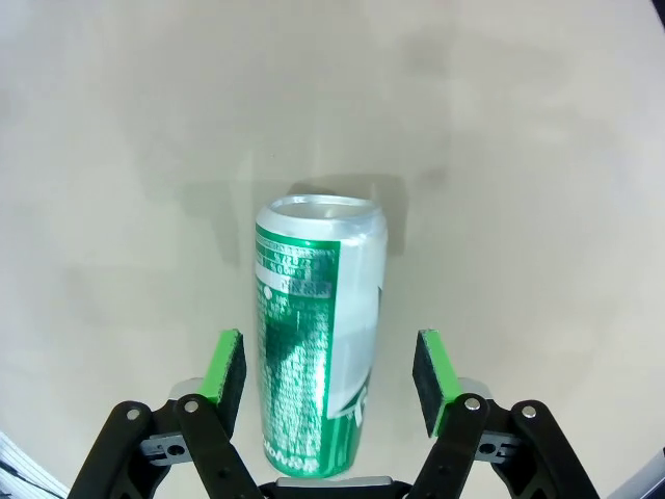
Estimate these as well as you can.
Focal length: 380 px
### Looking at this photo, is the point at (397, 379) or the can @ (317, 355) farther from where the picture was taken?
point at (397, 379)

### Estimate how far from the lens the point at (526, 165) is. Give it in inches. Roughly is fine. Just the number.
7

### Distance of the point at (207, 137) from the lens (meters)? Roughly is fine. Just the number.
0.15

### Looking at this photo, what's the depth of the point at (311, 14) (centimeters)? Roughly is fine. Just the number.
14

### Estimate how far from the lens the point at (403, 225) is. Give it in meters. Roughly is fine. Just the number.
0.17

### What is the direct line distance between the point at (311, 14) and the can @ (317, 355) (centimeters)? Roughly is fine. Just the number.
14

